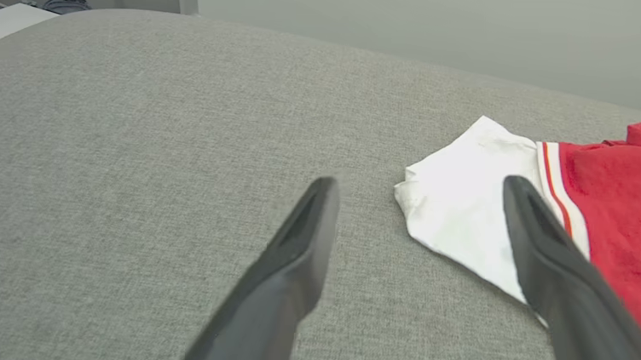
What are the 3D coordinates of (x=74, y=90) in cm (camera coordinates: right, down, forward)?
(-16.5, -6.2, 31.3)

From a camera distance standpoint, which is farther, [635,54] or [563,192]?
[635,54]

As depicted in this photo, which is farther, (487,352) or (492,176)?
(492,176)

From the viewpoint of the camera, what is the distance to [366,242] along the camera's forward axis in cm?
22.5

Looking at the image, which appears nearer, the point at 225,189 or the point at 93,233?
the point at 93,233

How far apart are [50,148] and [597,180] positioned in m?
0.33

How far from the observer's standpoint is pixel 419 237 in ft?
0.74

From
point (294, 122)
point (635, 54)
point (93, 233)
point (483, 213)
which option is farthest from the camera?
point (635, 54)

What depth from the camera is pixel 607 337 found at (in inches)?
2.23

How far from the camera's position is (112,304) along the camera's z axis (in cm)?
19.6

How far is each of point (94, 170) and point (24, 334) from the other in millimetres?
95

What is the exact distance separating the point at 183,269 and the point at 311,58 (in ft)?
0.79

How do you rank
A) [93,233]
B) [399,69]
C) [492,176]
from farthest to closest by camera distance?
1. [399,69]
2. [492,176]
3. [93,233]

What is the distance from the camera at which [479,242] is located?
0.739 ft

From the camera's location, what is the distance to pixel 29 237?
21.8cm

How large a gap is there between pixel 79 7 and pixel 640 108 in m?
1.40

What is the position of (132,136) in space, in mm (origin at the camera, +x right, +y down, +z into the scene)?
(-113, -27, 277)

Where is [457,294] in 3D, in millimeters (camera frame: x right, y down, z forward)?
(69, 59, 205)

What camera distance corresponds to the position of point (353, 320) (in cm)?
19.4

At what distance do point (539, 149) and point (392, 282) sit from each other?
0.16m

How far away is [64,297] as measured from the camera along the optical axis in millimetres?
197

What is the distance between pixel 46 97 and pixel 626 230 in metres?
0.38

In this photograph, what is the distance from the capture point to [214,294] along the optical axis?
200 mm
